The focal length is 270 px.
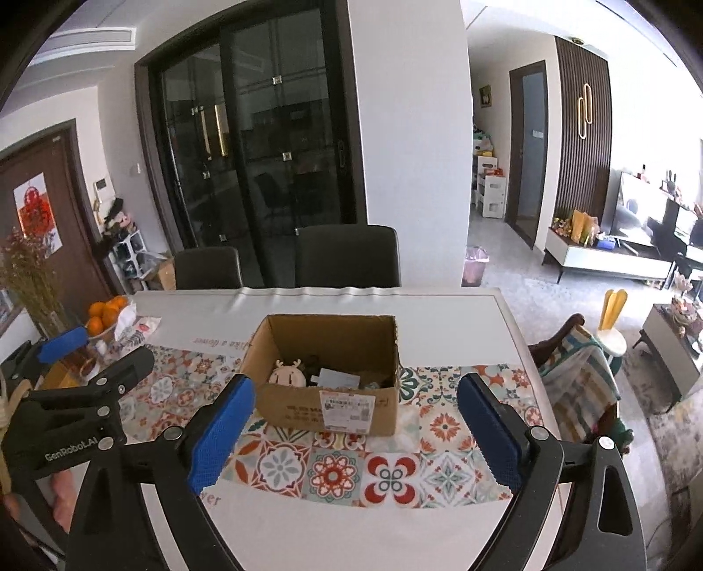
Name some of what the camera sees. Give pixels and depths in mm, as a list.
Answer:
- white card (336, 378): 489 mm
- round pink deer-face toy (288, 375): 458 mm
- striped blanket (579, 373): 424 mm
- open cardboard box (307, 404): 373 mm

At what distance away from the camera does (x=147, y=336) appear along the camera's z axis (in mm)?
665

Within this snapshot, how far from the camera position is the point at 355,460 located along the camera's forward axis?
39.2cm

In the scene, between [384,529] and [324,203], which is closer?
[384,529]

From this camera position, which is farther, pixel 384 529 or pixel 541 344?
pixel 541 344

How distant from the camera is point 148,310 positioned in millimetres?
815

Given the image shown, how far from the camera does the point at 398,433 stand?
1.401ft

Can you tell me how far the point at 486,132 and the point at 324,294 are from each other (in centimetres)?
411.2

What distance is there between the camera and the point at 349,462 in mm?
389

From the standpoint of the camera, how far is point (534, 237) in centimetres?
239.3

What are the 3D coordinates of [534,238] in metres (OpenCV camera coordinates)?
(1.940, -0.698, 2.420)

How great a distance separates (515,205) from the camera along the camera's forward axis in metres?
3.017

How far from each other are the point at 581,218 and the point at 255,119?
2.596 m

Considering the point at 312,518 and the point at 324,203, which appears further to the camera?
the point at 324,203

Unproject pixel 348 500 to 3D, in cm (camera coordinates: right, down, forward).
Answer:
(-1.2, 30.3, 33.5)

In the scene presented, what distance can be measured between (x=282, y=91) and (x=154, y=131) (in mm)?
1060

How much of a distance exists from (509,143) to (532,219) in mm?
1051

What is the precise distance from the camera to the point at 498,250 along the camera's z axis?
2.550m
